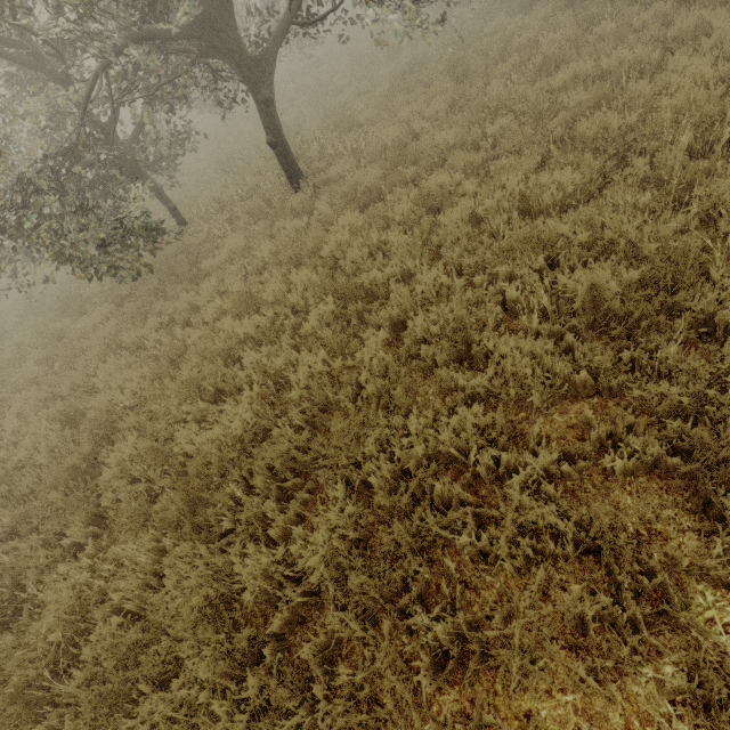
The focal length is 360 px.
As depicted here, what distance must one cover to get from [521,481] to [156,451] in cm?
408

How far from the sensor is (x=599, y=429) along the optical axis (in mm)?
2768

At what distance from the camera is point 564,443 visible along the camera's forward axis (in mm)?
3035

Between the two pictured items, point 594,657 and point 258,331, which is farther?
point 258,331

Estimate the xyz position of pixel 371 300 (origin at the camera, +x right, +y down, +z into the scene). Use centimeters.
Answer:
(9, -91, 518)

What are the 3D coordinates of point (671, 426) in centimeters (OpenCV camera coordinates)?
(215, 43, 256)

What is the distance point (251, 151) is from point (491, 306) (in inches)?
512

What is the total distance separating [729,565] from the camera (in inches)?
86.4

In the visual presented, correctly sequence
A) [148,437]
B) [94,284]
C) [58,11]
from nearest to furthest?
[148,437] → [58,11] → [94,284]

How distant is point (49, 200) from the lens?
22.2ft

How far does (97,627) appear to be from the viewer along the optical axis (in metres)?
3.24

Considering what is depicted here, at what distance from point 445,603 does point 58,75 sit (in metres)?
12.1

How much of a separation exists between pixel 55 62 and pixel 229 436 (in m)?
9.99

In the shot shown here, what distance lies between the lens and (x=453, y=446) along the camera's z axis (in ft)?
10.2

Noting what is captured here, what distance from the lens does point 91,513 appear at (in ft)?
14.8

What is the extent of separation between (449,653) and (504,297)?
3435 mm

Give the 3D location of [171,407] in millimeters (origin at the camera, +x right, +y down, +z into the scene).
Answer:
(-2539, 562, 4793)

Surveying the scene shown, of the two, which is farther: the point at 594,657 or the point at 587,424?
the point at 587,424

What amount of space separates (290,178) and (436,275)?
18.8 feet

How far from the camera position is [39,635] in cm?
315

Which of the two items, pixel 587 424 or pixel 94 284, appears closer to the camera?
pixel 587 424

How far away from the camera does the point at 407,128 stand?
861cm

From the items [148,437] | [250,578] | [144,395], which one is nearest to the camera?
[250,578]
